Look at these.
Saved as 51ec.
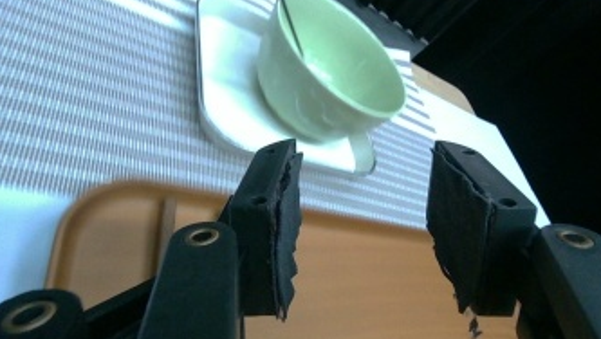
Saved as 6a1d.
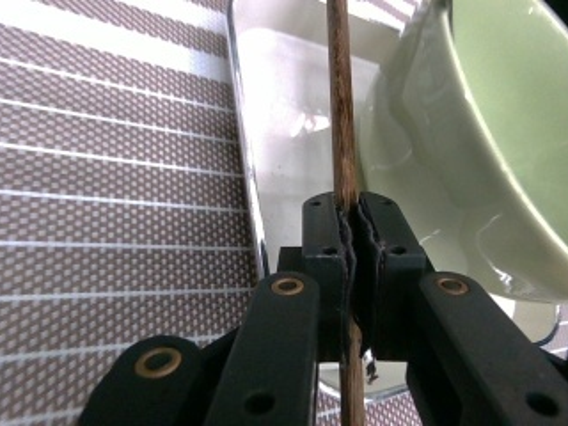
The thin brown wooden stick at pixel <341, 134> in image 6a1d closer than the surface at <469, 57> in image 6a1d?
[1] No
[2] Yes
[2] Yes
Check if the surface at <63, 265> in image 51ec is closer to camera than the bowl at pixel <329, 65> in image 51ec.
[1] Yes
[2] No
[1] Yes
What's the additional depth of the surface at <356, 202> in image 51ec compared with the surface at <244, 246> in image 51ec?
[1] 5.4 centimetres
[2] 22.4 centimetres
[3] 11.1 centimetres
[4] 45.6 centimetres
[2] 22.4 centimetres
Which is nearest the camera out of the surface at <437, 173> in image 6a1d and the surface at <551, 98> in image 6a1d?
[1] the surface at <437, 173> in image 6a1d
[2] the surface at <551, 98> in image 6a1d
[1] the surface at <437, 173> in image 6a1d
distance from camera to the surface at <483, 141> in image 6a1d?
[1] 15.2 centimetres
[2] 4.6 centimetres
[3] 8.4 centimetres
[3] 8.4 centimetres
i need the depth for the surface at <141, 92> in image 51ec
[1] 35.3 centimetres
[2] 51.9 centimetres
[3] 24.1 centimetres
[3] 24.1 centimetres
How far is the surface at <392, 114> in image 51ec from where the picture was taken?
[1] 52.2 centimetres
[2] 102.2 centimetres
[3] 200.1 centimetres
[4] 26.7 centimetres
[4] 26.7 centimetres
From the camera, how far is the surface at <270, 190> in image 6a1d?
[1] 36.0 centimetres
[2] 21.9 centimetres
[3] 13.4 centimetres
[3] 13.4 centimetres
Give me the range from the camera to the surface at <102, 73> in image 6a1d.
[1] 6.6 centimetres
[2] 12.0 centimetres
[2] 12.0 centimetres
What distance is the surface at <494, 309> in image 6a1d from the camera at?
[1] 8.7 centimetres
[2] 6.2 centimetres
[2] 6.2 centimetres
